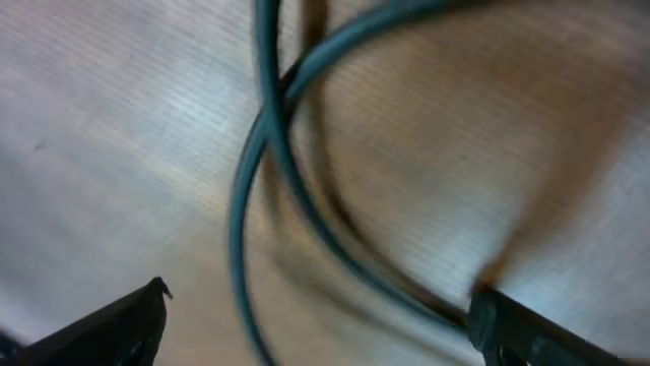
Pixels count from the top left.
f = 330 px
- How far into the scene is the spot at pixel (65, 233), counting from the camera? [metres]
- 0.168 metres from the camera.
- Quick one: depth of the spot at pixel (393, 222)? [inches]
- Looks like 3.6 inches.
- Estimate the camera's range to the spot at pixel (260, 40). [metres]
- It's roughly 0.075 metres from the lens.
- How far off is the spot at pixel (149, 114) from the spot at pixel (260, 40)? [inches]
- Around 1.9 inches, point to point.
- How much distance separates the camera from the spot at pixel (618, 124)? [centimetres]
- I'd say 6.1 centimetres.
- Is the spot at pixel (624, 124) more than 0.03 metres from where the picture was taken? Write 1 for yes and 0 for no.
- 1
